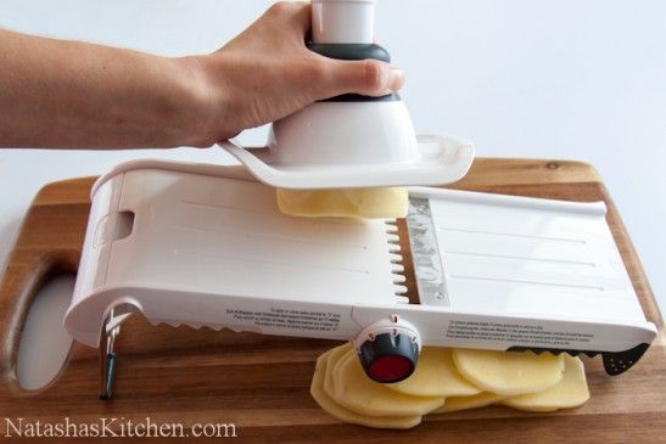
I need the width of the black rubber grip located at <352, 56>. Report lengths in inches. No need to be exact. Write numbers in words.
Two inches.
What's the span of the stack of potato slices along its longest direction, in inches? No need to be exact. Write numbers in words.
Seven inches.
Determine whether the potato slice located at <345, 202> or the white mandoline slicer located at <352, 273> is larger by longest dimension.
The white mandoline slicer.
